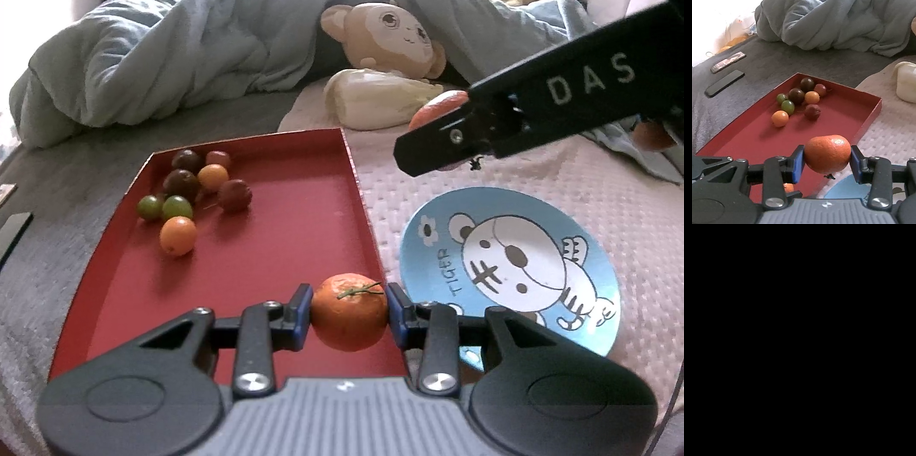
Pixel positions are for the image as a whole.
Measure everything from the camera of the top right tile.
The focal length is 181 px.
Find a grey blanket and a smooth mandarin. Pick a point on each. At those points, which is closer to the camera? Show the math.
Grey blanket: at (771, 70), depth ~ 54.9 cm
Smooth mandarin: at (827, 156), depth ~ 12.0 cm
Comparison: 12.0 < 54.9
Closer: smooth mandarin
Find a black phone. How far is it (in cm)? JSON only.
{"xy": [724, 83], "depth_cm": 52.7}
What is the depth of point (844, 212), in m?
0.05
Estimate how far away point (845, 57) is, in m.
0.55
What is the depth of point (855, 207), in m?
0.05
